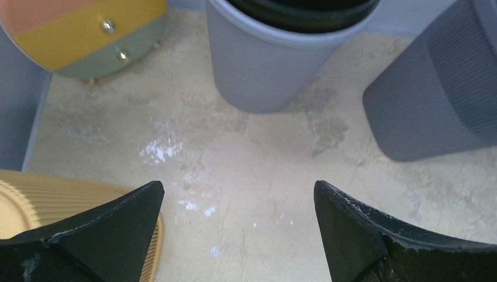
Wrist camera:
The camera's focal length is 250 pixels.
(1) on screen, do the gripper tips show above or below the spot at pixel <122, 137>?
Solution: below
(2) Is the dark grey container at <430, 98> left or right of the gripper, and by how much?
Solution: right: 11.0 in
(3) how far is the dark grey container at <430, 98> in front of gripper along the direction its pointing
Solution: 8.8 in
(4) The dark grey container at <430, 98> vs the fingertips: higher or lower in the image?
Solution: higher
